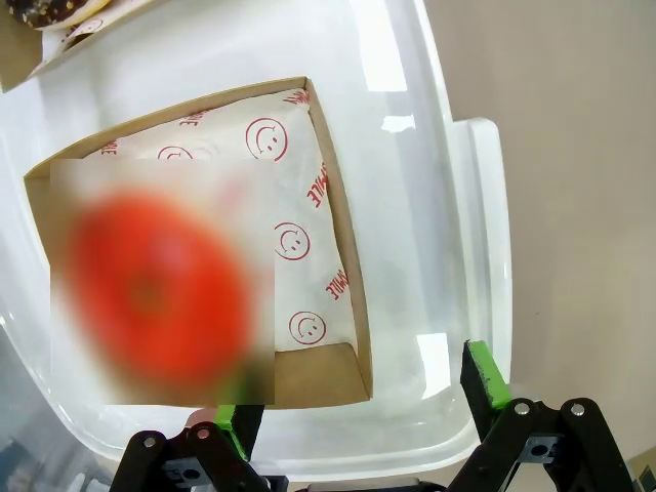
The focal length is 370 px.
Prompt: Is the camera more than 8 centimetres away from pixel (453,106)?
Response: yes

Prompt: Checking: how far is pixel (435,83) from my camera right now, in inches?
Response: approximately 4.7 inches

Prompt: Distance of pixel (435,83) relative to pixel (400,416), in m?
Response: approximately 0.171 metres

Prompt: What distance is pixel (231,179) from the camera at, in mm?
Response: approximately 148 millimetres

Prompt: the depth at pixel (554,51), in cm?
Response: approximately 12.3 centimetres

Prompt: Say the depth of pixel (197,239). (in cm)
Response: approximately 13.6 centimetres

